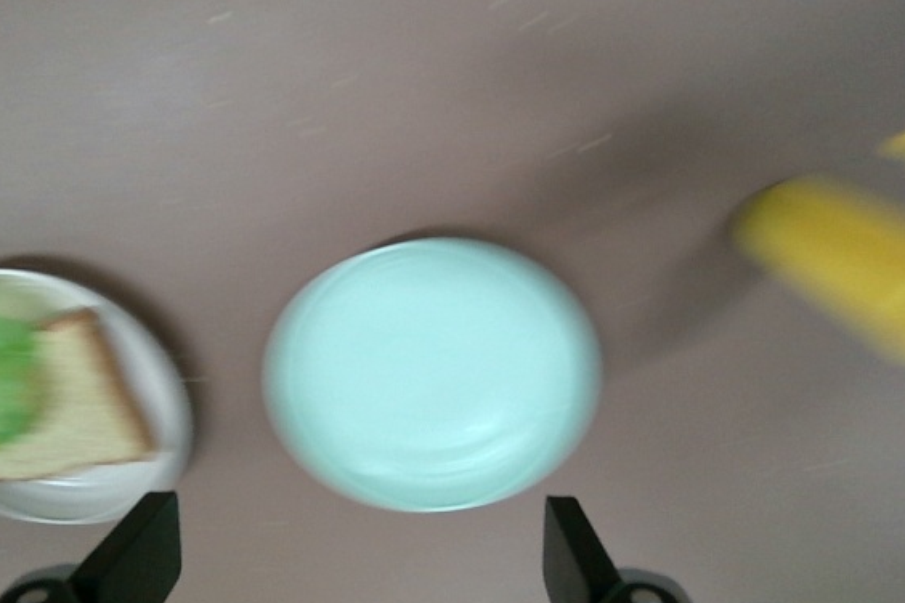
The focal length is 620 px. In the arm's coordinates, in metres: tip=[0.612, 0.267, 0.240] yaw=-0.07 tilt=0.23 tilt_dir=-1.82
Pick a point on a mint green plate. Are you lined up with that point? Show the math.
Mint green plate: at (429, 371)
Where the gripper would land: (403, 256)
Offset right in the picture ≈ 0.016 m
Offset up in the picture ≈ -0.085 m
Picture right, in the arm's axes = (cos(yaw), sin(yaw)) = (cos(-0.07), sin(-0.07)) = (0.998, -0.070)
Picture up, in the arm's axes = (-sin(yaw), cos(yaw)) = (0.070, 0.998)
Move = offset right · picture right + offset up · picture up = 0.016 · (0.998, -0.070) + (-0.085) · (0.070, 0.998) = (0.010, -0.086) m
Goal = tip + move = (0.612, 0.267) + (0.010, -0.086) = (0.622, 0.181) m
Length of the move = √(0.010² + (-0.086)²) = 0.087 m
Lined up (within 0.02 m)? 0.087 ≥ 0.02, so no
